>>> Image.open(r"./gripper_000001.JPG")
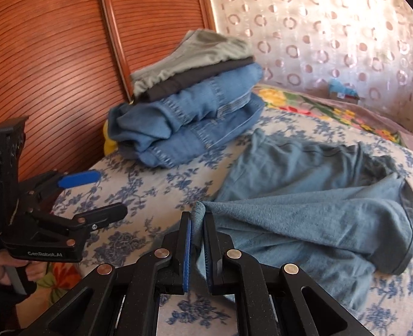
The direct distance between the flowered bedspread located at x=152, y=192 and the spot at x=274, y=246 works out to 0.173 meters.
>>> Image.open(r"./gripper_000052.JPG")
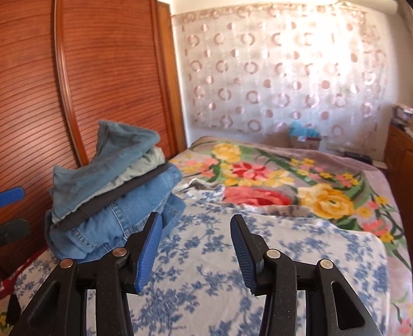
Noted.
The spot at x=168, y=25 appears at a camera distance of 1.648 meters.
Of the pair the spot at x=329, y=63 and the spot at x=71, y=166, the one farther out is the spot at x=329, y=63.
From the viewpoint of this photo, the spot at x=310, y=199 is 0.782 meters away.
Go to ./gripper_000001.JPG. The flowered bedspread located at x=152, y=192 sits 0.250 meters from the camera.
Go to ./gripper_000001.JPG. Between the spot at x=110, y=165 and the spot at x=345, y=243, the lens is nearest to the spot at x=345, y=243.
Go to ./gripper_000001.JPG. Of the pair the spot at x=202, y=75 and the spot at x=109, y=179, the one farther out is the spot at x=109, y=179.
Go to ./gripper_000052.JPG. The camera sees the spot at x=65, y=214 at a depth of 0.210 meters.
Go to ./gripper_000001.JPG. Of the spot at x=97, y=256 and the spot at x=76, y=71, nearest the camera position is the spot at x=97, y=256.
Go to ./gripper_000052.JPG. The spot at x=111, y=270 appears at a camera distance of 0.058 meters.
